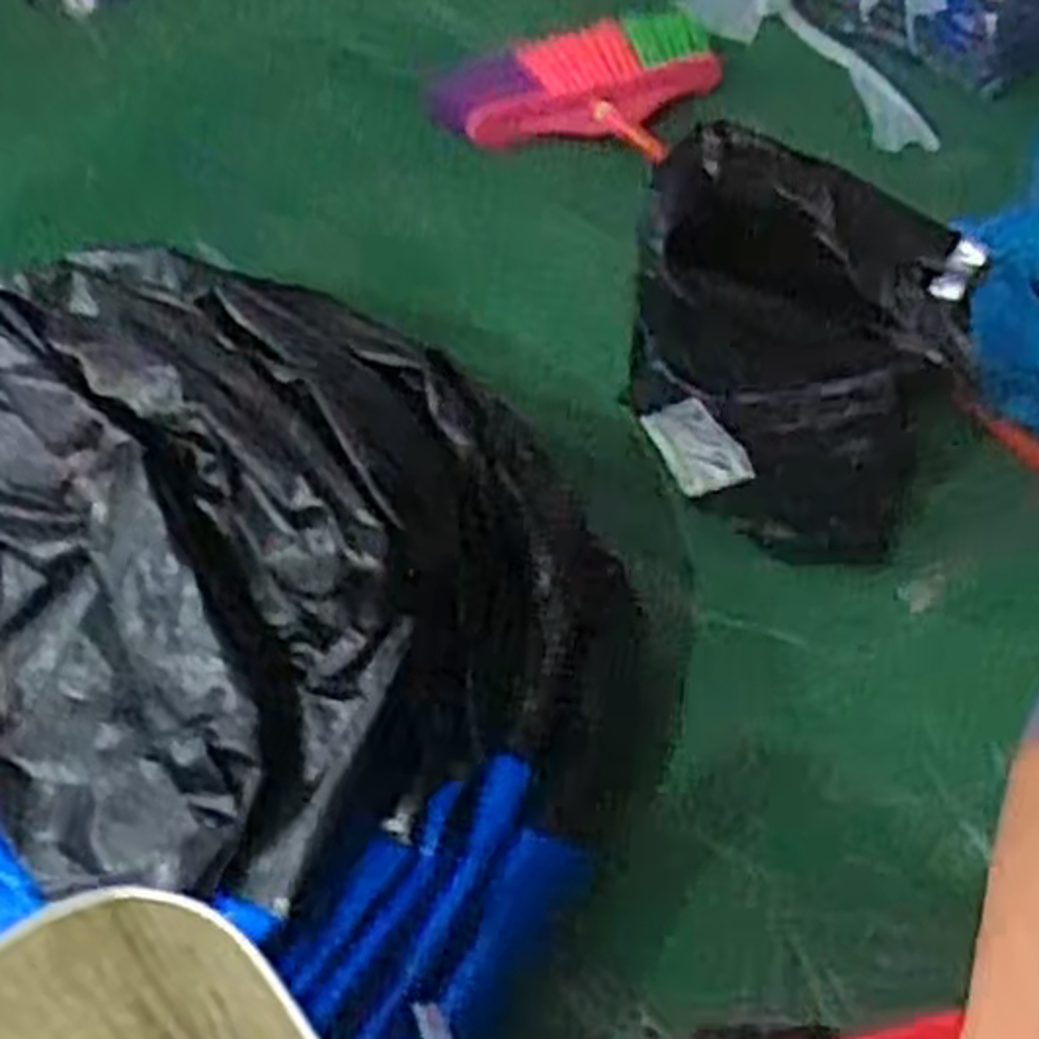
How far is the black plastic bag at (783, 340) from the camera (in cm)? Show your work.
Edge pixels: (799, 149), (799, 564)
True span ~ 32.9 cm
Apparent span = 564 - 149 = 415 px
Focal length ~ 1360 px
Depth = focal length * true span / apparent span = 1360 * 32.9 / 415 = 107.8 cm
